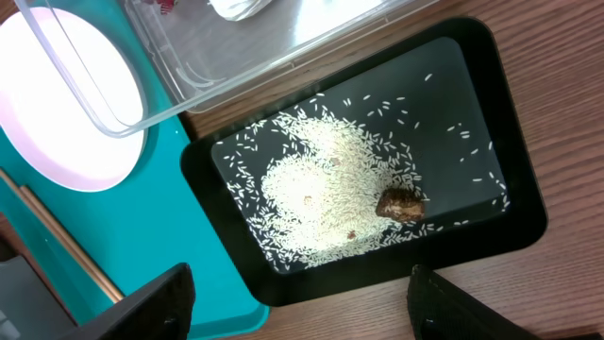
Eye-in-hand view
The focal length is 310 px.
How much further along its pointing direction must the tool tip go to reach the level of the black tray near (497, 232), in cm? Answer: I'd say 15.2 cm.
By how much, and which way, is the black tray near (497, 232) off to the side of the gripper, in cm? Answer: 17.6 cm to the right to line up with the black tray near (497, 232).
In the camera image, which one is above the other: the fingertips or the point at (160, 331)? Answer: The fingertips appear above the point at (160, 331) in the camera image.
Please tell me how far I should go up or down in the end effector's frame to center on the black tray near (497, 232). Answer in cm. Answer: The up/down move of the end effector in its own frame that lines it up with the black tray near (497, 232) is 9.3 cm down.
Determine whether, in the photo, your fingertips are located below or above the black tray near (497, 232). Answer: In the photo, the fingertips are below the black tray near (497, 232).
